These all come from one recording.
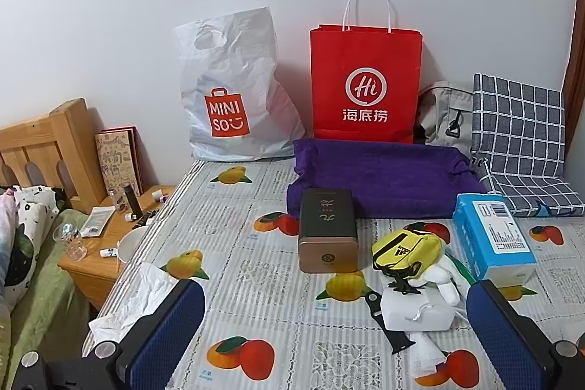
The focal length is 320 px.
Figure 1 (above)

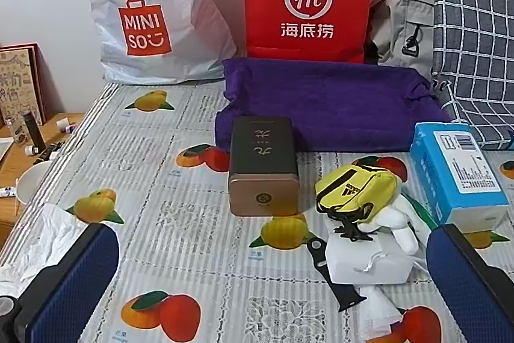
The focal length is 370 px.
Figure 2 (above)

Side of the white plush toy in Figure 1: right.
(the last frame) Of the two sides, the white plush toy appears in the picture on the right.
